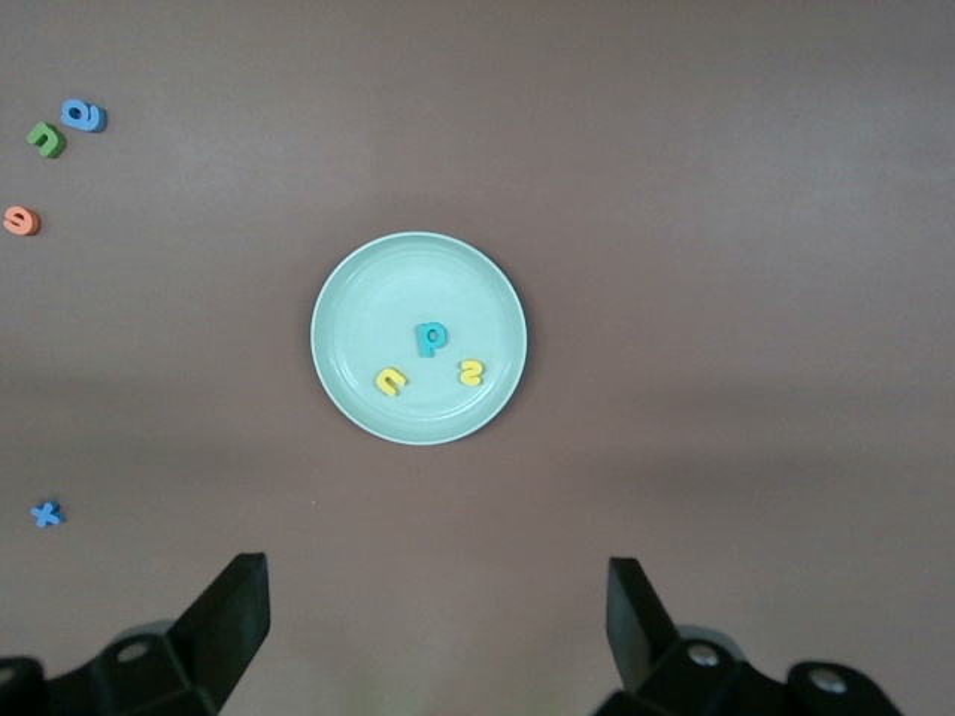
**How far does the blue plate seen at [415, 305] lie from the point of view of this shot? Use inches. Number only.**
21.4

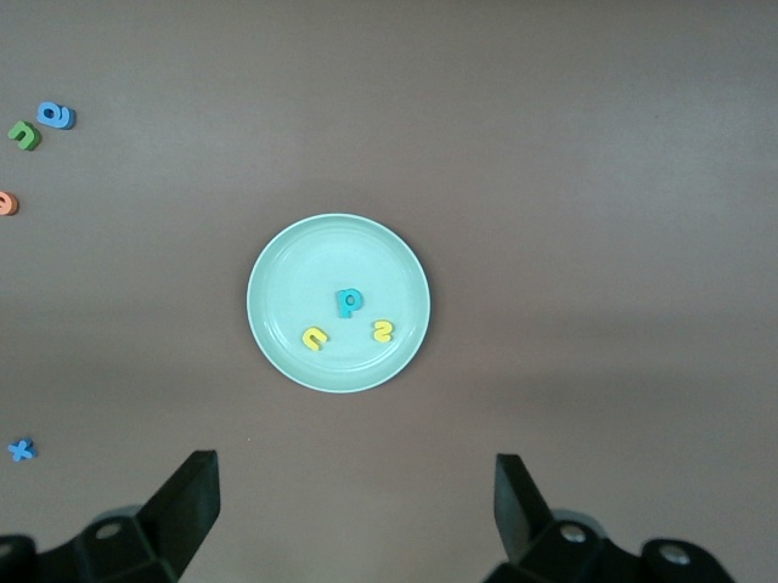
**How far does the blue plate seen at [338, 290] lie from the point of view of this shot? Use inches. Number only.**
20.7

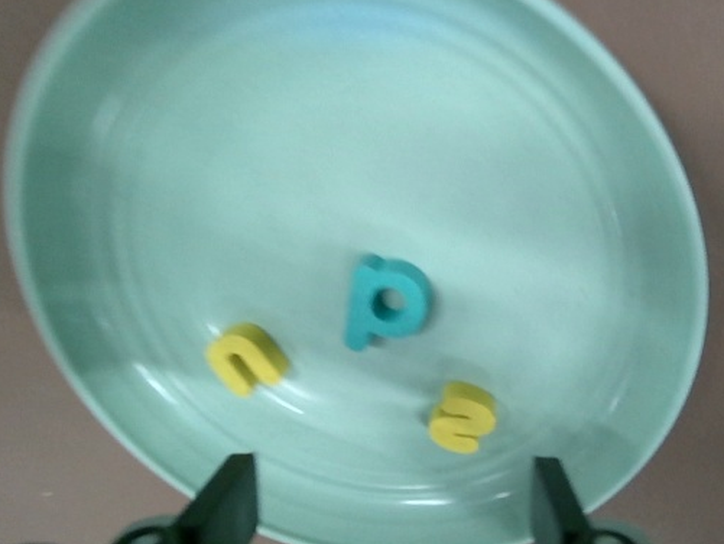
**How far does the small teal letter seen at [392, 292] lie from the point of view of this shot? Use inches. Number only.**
7.0

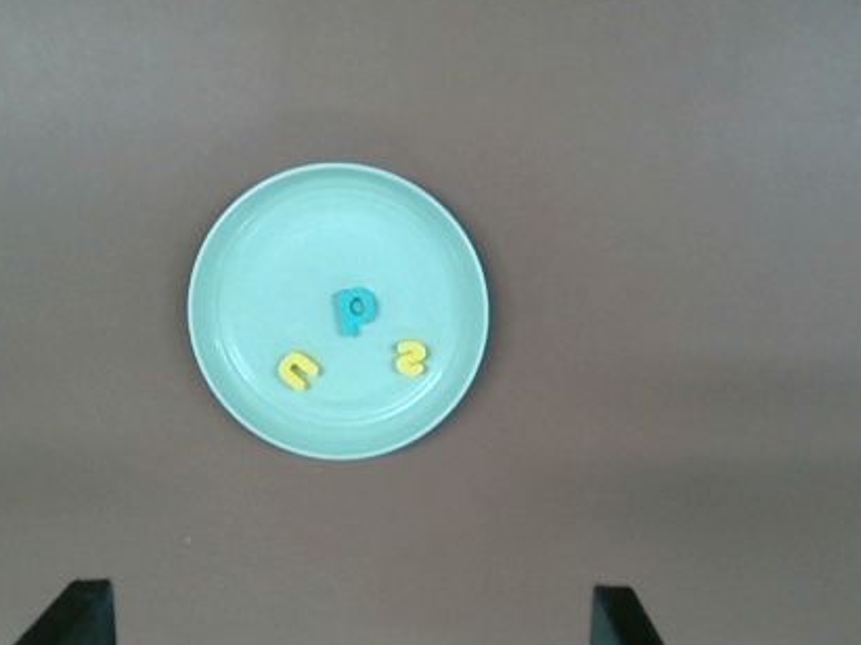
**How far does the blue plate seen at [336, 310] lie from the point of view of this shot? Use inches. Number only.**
21.8

